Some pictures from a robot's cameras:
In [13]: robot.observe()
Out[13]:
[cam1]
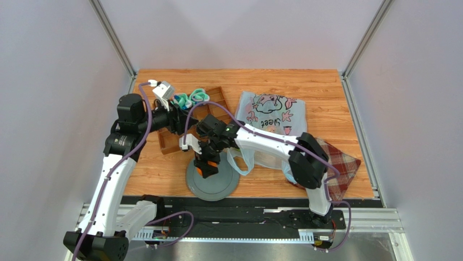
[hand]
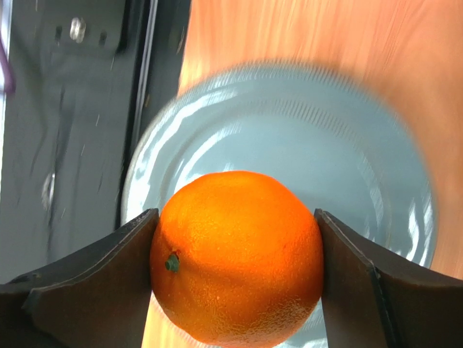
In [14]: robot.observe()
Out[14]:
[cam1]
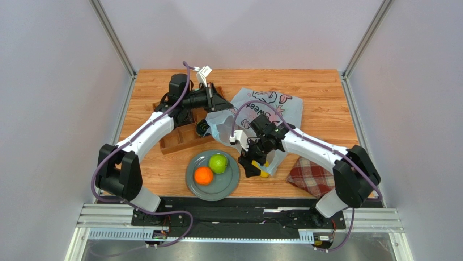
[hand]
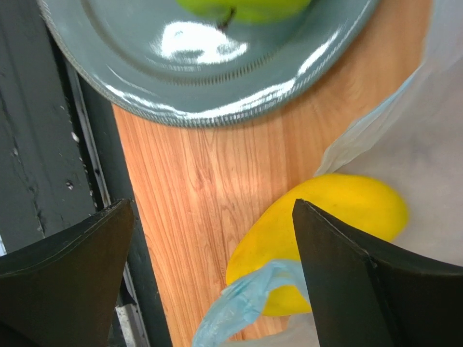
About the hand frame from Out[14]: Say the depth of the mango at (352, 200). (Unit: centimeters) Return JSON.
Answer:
{"answer_cm": 17.4}
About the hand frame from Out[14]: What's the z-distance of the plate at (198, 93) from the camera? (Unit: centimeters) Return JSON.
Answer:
{"answer_cm": 19.8}
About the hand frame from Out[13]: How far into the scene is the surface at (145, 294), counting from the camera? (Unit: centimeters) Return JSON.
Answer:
{"answer_cm": 10.8}
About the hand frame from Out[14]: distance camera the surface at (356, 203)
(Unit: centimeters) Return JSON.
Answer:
{"answer_cm": 17.3}
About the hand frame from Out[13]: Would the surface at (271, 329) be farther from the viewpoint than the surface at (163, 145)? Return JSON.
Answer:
{"answer": false}
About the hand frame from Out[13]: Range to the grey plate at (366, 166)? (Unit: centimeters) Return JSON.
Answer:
{"answer_cm": 20.9}
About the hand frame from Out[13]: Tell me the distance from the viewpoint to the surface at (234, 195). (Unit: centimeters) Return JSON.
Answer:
{"answer_cm": 11.4}
